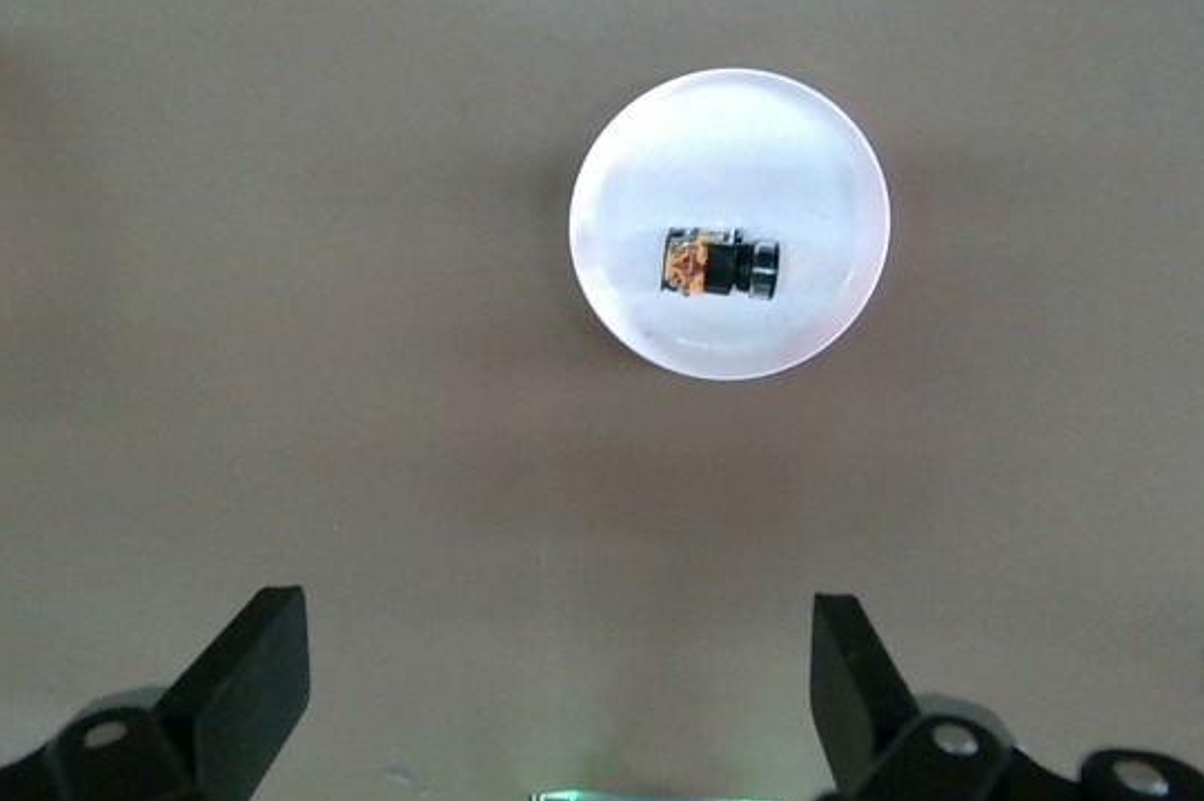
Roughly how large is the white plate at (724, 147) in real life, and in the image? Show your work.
True span ≈ 18.5 cm
Edges: (570, 224), (889, 224)
Span in the image = 889 - 570 = 319 px
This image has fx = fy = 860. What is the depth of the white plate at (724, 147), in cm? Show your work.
Distance = focal length * true span / span in the image = 860 * 18.5 / 319 = 49.9 cm
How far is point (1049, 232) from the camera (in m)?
0.507
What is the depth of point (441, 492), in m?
0.589
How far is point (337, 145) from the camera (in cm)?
51.8
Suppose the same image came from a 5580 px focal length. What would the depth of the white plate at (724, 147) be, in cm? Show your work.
Distance = focal length * true span / span in the image = 5580 * 18.5 / 319 = 323.6 cm
